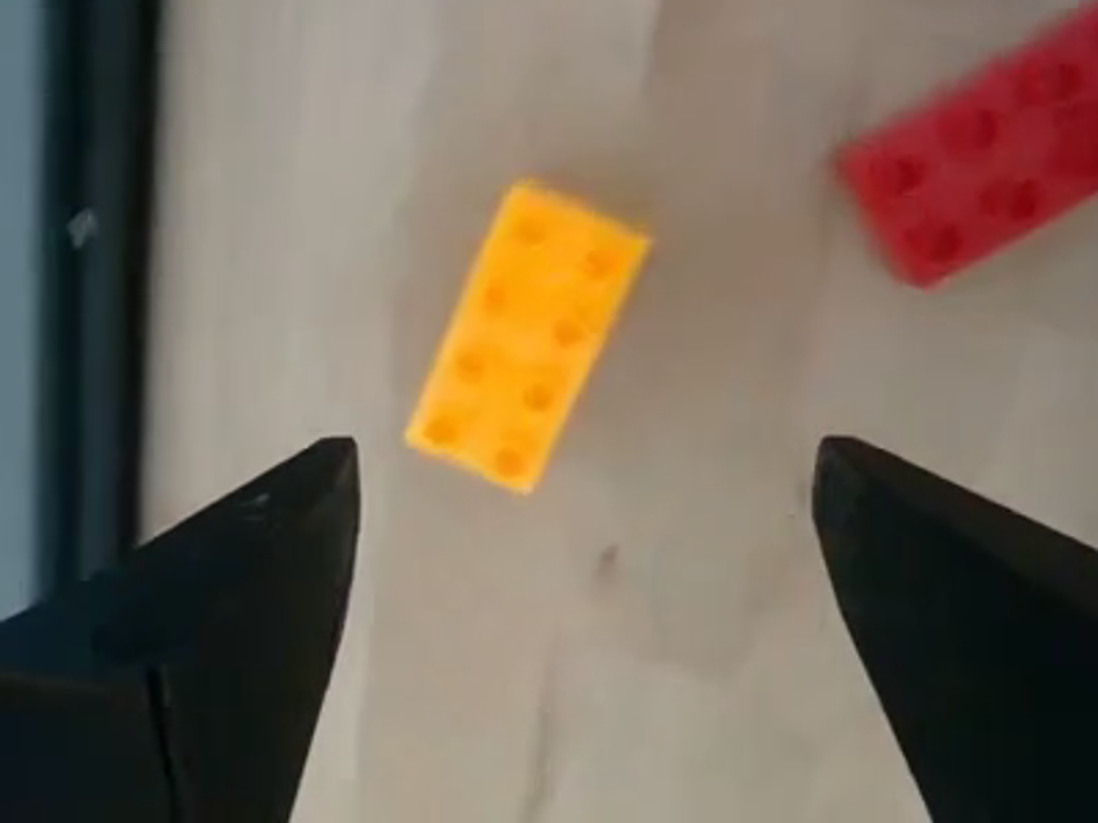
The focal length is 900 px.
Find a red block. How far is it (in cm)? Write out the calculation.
Location: (1025, 100)
Edges: (988, 64), (1069, 211)
Apparent size = √((1069 - 988)² + (211 - 64)²) = 168 px
Actual size ≈ 3.3 cm
Distance = focal length × actual size / apparent size = 900 × 3.3 / 168 = 17.7 cm
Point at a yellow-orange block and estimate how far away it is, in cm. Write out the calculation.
Location: (526, 334)
Edges: (465, 466), (584, 203)
Apparent size = √((584 - 465)² + (466 - 203)²) = 289 px
Actual size ≈ 6.3 cm
Distance = focal length × actual size / apparent size = 900 × 6.3 / 289 = 19.6 cm
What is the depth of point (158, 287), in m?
0.218
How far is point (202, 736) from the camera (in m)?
0.066
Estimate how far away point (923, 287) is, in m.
0.180
